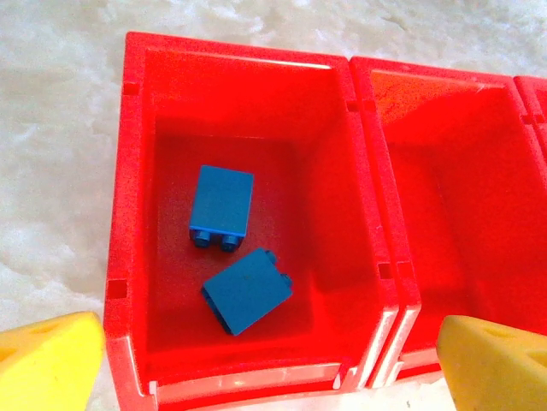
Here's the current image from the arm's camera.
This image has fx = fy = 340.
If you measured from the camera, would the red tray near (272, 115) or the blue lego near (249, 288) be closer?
The blue lego
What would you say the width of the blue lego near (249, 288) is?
Approx. 4 centimetres
